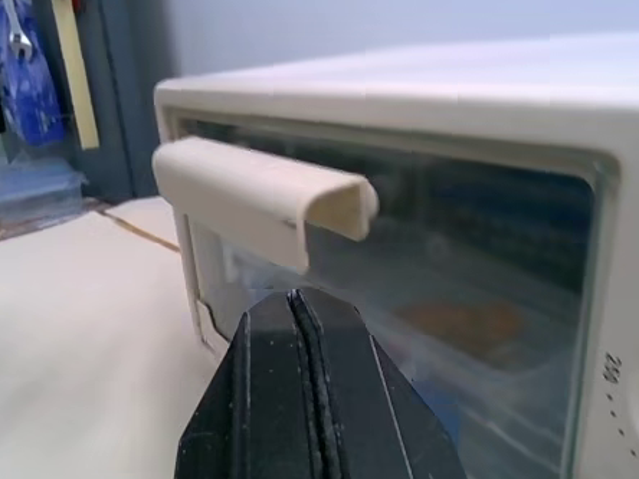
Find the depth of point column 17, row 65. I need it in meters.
1.235 meters
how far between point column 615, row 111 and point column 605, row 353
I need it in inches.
2.1 inches
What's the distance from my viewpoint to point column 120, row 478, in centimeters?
28.8 centimeters
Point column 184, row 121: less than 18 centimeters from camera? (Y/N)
N
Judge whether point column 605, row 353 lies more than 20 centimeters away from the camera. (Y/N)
N
